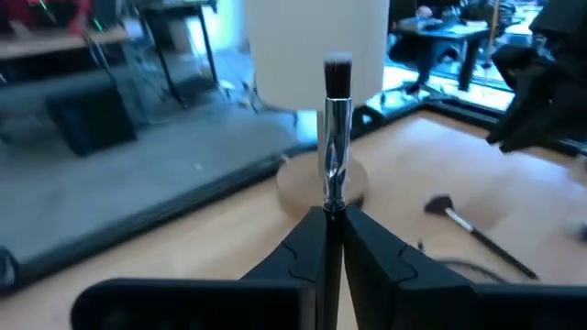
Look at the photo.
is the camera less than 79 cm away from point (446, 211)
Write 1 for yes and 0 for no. 1
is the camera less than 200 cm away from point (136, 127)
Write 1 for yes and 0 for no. 0
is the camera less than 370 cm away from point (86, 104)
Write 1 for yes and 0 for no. 1
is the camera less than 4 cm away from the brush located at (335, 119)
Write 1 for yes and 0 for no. 0
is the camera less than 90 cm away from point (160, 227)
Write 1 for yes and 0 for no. 1
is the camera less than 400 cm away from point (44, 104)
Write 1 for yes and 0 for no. 1
